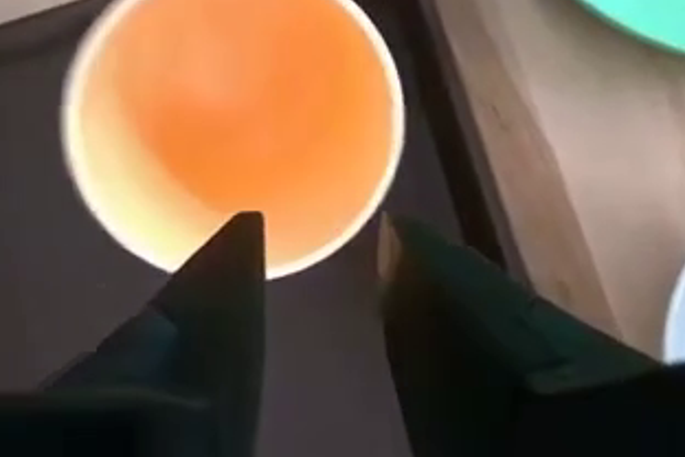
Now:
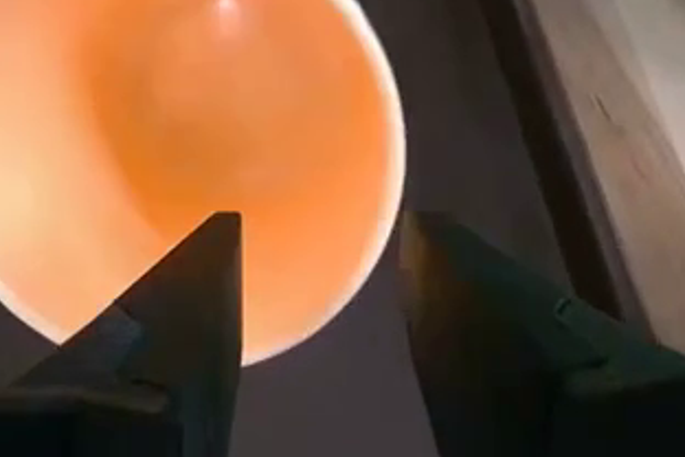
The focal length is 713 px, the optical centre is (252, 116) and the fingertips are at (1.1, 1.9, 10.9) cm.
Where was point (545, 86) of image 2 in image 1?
[452, 92]
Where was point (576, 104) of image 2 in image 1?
[475, 107]
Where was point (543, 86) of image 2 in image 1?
[450, 93]
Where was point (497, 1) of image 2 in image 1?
[413, 16]
